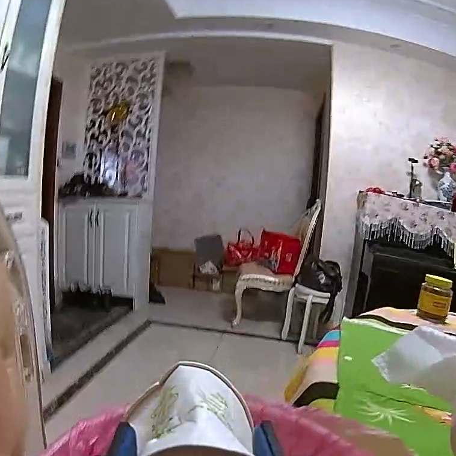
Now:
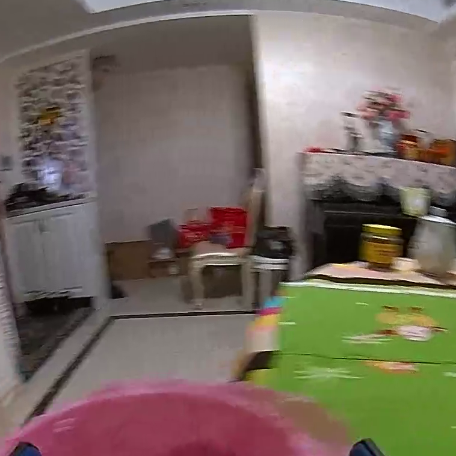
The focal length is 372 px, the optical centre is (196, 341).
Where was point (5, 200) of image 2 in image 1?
[62, 186]
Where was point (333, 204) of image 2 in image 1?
[384, 247]
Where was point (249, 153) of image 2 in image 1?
[309, 182]
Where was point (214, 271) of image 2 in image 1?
[257, 294]
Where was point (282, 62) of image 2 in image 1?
[352, 96]
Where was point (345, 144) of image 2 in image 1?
[404, 189]
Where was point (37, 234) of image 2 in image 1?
[88, 226]
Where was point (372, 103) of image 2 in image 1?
[435, 151]
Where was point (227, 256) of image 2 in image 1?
[272, 281]
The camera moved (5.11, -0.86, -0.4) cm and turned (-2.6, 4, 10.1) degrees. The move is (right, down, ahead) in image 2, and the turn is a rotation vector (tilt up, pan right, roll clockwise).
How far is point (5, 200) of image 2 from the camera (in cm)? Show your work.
Same point in image 1: (62, 186)
Lens distortion: too large to triangulate
Depth ≈ 290.5 cm
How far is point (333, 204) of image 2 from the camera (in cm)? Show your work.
Same point in image 1: (384, 247)
Lens distortion: too large to triangulate
Depth ≈ 229.5 cm
